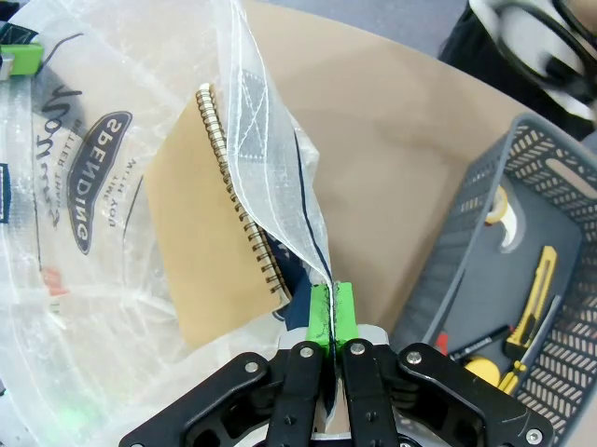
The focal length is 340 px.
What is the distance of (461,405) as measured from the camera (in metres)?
0.075

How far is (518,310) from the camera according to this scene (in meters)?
0.291

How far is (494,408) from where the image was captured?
0.229 feet

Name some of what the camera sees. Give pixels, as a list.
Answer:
- spiral notebook (201, 233)

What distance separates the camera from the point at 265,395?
93 millimetres

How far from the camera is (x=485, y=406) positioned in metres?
0.071

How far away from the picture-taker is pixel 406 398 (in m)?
0.091
